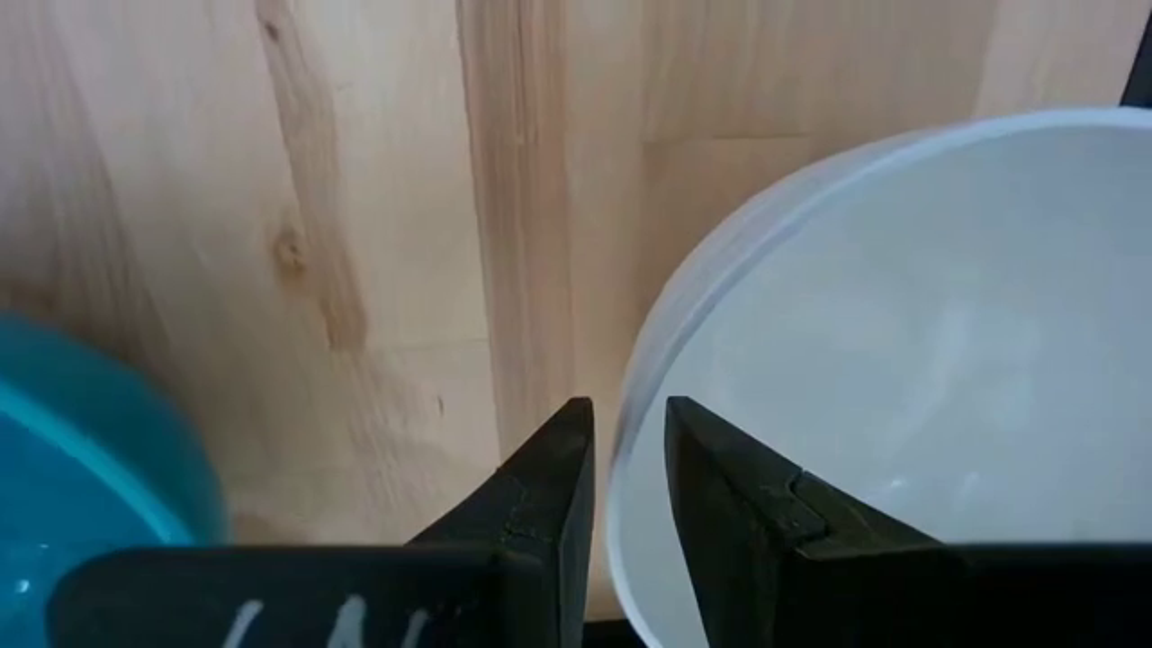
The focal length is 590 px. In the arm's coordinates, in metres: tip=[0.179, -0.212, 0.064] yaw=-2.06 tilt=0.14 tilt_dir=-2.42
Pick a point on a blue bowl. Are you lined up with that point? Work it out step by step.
Blue bowl: at (72, 486)
Going straight down, the gripper lands at: (586, 304)
Gap right in the image ≈ -0.145 m
Gap up in the image ≈ -0.041 m
Image right, in the arm's axes = (cos(yaw), sin(yaw)) = (cos(-2.06), sin(-2.06)) = (-0.470, -0.883)
Image up, in the arm's axes = (-sin(yaw), cos(yaw)) = (0.883, -0.470)
Move = gap right · image right + gap up · image up = -0.145 · (-0.470, -0.883) + (-0.041) · (0.883, -0.470) = (0.032, 0.147) m
Goal = tip + move = (0.179, -0.212) + (0.032, 0.147) = (0.211, -0.065) m
Length of the move = √(0.032² + 0.147²) = 0.150 m
Lined up (within 0.02 m)? 0.150 ≥ 0.02, so no
